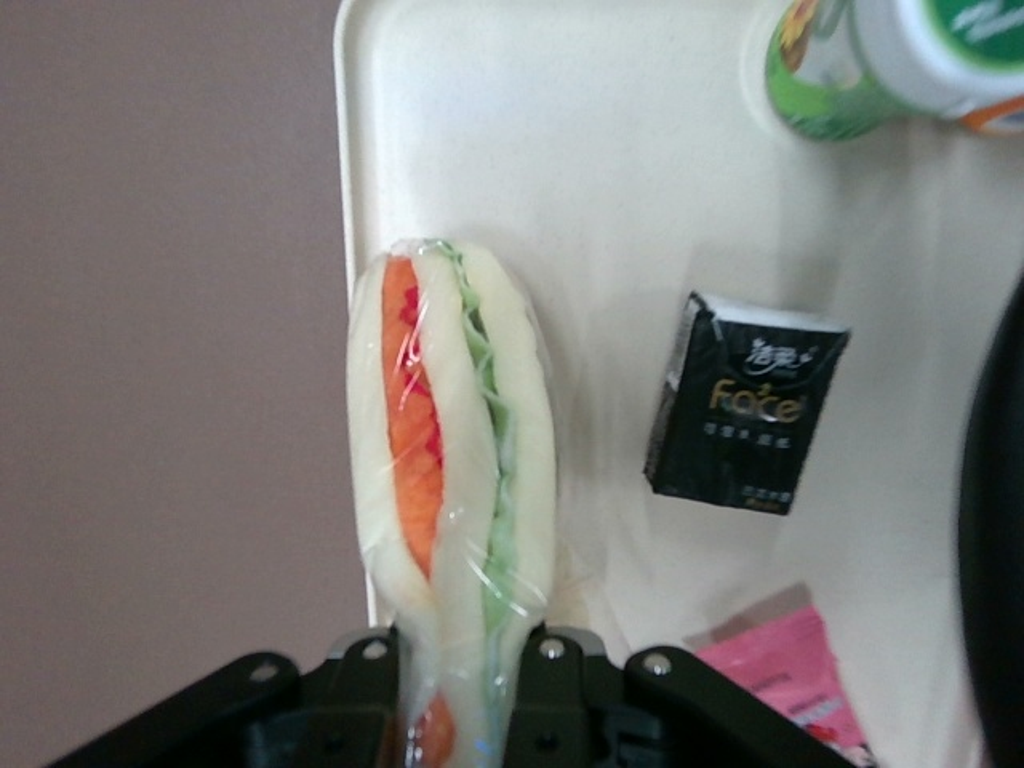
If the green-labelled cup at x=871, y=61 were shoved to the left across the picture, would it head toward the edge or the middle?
The middle.
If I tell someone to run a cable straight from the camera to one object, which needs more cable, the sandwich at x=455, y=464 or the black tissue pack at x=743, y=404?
The black tissue pack.
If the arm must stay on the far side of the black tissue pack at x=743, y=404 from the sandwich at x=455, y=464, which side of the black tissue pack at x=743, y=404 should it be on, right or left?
Right.
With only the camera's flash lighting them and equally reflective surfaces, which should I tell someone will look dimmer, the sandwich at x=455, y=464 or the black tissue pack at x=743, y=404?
The black tissue pack.
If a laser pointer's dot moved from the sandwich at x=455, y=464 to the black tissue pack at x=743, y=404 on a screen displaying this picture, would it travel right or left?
Right.
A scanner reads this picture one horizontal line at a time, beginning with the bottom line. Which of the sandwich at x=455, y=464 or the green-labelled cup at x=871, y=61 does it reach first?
The sandwich.
